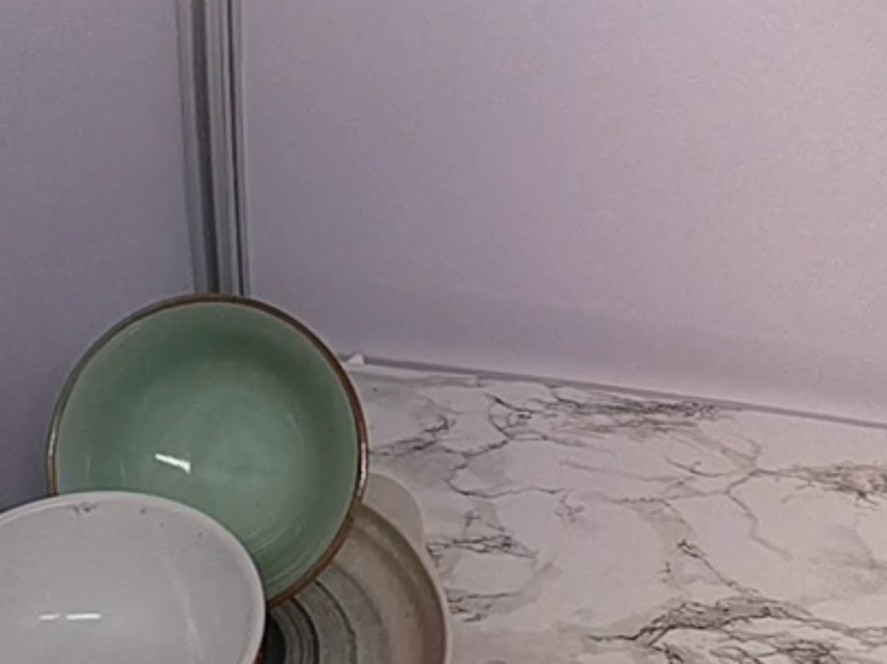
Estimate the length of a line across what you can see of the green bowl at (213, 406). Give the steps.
True span ~ 11.6 cm
Edges: (83, 359), (358, 498)
Span in pixels = sqrt((358 - 83)**2 + (498 - 359)**2) = 308 px
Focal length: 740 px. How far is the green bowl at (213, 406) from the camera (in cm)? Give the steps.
Distance from the camera = focal length * true span / span in pixels = 740 * 11.6 / 308 = 27.9 cm
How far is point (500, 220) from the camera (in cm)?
43.9
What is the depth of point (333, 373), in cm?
26.1
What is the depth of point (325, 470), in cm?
27.2
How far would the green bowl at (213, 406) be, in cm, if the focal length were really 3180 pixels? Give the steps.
Distance from the camera = focal length * true span / span in pixels = 3180 * 11.6 / 308 = 119.8 cm
